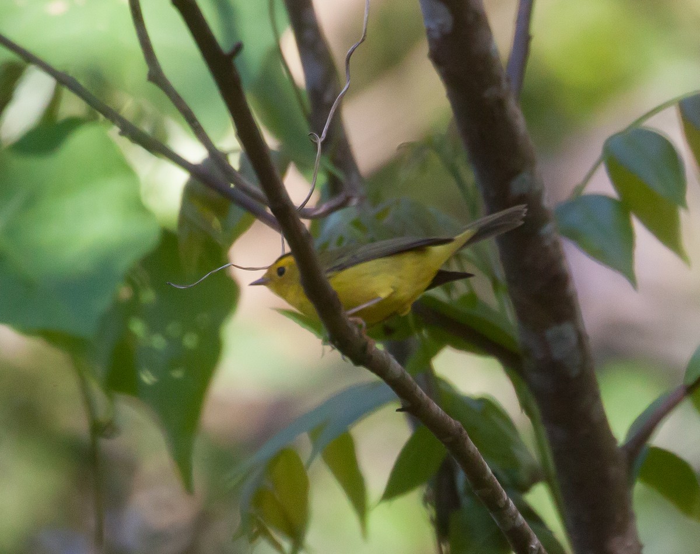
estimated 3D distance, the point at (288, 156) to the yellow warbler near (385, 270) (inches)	3
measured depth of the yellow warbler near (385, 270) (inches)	20
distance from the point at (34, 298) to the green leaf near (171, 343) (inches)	3
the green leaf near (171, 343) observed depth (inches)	20
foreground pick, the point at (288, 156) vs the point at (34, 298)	point at (34, 298)
